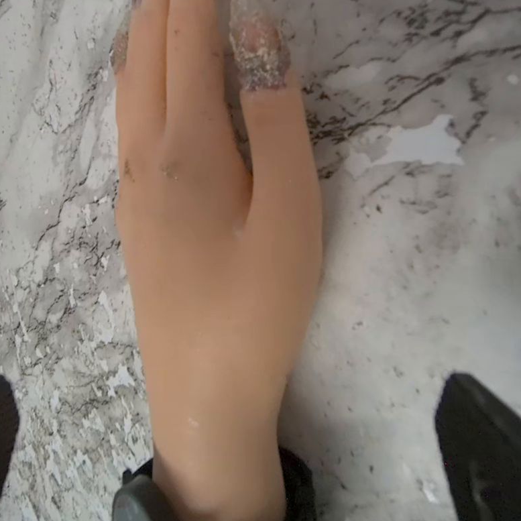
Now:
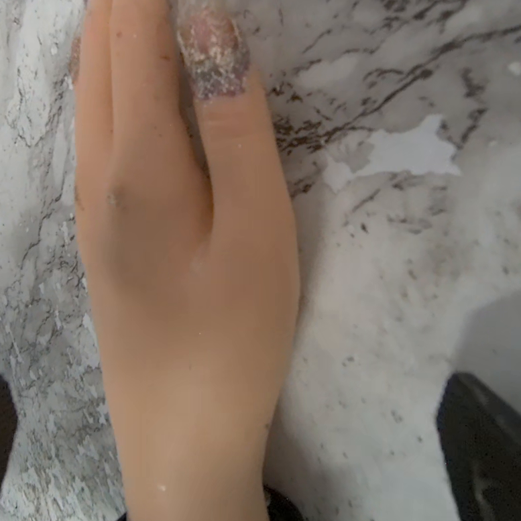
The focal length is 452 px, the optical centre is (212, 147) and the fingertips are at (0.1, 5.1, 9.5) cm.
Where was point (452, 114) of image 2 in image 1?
[459, 114]
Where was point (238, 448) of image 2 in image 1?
[262, 393]
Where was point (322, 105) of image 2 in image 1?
[348, 104]
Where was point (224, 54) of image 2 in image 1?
[271, 54]
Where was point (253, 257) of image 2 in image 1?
[287, 225]
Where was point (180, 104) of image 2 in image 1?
[226, 95]
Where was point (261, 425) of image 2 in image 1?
[281, 377]
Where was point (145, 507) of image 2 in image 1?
[176, 441]
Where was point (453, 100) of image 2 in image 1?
[460, 103]
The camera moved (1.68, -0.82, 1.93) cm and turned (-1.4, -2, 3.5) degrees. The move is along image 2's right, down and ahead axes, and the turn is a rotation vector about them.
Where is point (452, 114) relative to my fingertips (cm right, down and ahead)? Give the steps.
In image 1: (459, 114)
Lens distortion: small
Corrected for the turn = (459, 114) rotated by (1.4, 2, -3.5) degrees = (478, 86)
Parallax in y = 86 - 114 = -28 px
Pixels from centre = 86 - 147 = -61 px
Depth = (focal length * move down - pixels from centre * move ahead) / parallax = (452 * (-0.82) - (-61) * 1.93) / (-28) = (-370.64 - (-117.73)) / (-28) = -252.91 / (-28) = 9.0 cm
Right of the camera = (x - centre x) * depth / focal length = (452 - 212) * 9.0 / 452 = 4.8 cm
Down from the camera = (y - centre y) * depth / focal length = (114 - 147) * 9.0 / 452 = -0.7 cm
From the fingertips = (right, down, depth) - fingertips = (4.8, -0.7, 9.0) - (0.1, 5.1, 9.5) = (4.7, -5.8, -0.5) cm
Between the fingers? no
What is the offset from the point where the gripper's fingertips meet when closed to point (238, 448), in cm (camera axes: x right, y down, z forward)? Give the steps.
In image 1: (262, 393)
Lens distortion: small
Corrected for the turn = (262, 393) rotated by (1.4, 2, -3.5) degrees = (292, 376)
Parallax in y = 376 - 448 = -72 px
Pixels from centre = 376 - 147 = 229 px
Depth = (focal length * move down - pixels from centre * move ahead) / parallax = (452 * (-0.82) - 229 * 1.93) / (-72) = (-370.64 - 441.97) / (-72) = -812.61 / (-72) = 11.3 cm
Right of the camera ~ 0.6 cm
Down from the camera ~ 7.0 cm
From the fingertips = (right, down, depth) - fingertips = (0.6, 7.0, 11.3) - (0.1, 5.1, 9.5) = (0.5, 1.9, 1.8) cm
Between the fingers? no
